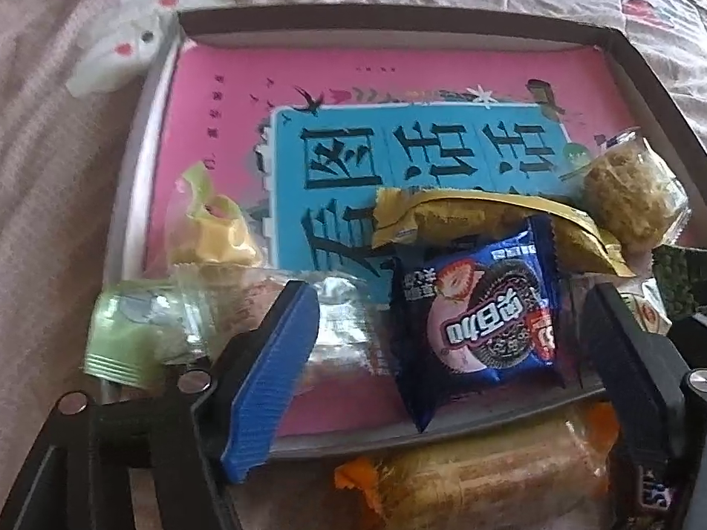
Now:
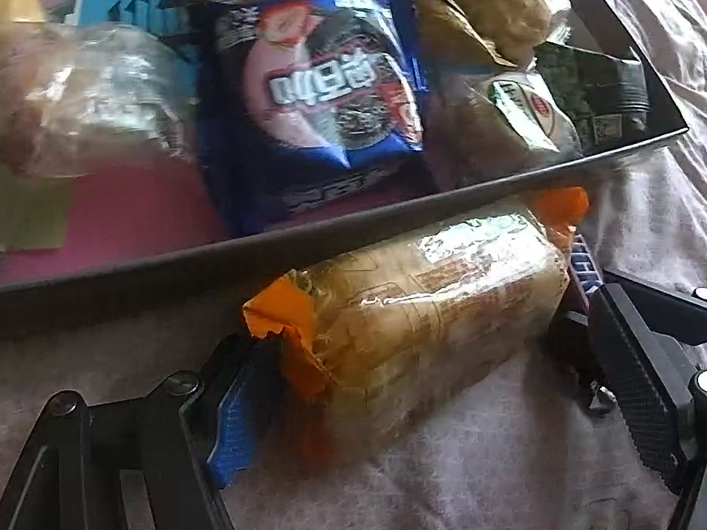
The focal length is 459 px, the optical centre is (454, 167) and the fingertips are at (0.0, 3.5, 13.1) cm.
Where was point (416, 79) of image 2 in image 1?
[553, 301]
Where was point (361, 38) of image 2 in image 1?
[512, 281]
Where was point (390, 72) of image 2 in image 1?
[533, 303]
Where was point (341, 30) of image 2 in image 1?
[498, 278]
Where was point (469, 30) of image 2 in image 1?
[598, 249]
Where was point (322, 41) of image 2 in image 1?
[484, 290]
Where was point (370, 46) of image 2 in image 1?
[519, 284]
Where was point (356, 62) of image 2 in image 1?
[508, 300]
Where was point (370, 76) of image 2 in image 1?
[518, 309]
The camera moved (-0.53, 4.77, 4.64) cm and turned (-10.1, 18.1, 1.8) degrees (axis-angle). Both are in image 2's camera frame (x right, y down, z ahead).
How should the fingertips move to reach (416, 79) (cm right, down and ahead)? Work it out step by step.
Same point in image 1: (553, 301)
Lens distortion: small
With the camera's turn undone = (553, 301) rotated by (10.1, -18.1, -1.8) degrees = (408, 214)
Shift in y = 214 - 79 = 135 px
Pixels from centre = 214 - 167 = 47 px
Depth = (focal length · move down - pixels from centre · move ahead) / shift = (459 · 4.77 - 47 · 4.64) / 135 = (2189.43 - 218.08) / 135 = 1971.35 / 135 = 14.6 cm
Right of the camera = (x - centre x) · depth / focal length = (416 - 454) · 14.6 / 459 = -1.2 cm
Down from the camera = (y - centre y) · depth / focal length = (79 - 167) · 14.6 / 459 = -2.8 cm
Offset = (right, down, depth) - fingertips = (-1.2, -2.8, 14.6) - (0.0, 3.5, 13.1) = (-1.2, -6.3, 1.5) cm
Would closing now pinch that exact spot? no
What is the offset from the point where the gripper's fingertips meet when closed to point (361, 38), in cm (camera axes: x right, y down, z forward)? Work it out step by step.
Same point in image 1: (512, 281)
Lens distortion: small
With the camera's turn undone = (512, 281) rotated by (10.1, -18.1, -1.8) degrees = (368, 198)
Shift in y = 198 - 38 = 160 px
Pixels from centre = 198 - 167 = 31 px
Depth = (focal length · move down - pixels from centre · move ahead) / shift = (459 · 4.77 - 31 · 4.64) / 160 = (2189.43 - 143.84) / 160 = 2045.59 / 160 = 12.8 cm
Right of the camera ≈ -2.7 cm
Down from the camera ≈ -3.8 cm
Offset = (right, down, depth) - fingertips = (-2.7, -3.8, 12.8) - (0.0, 3.5, 13.1) = (-2.7, -7.3, -0.3) cm
Would closing now pinch that exact spot? no
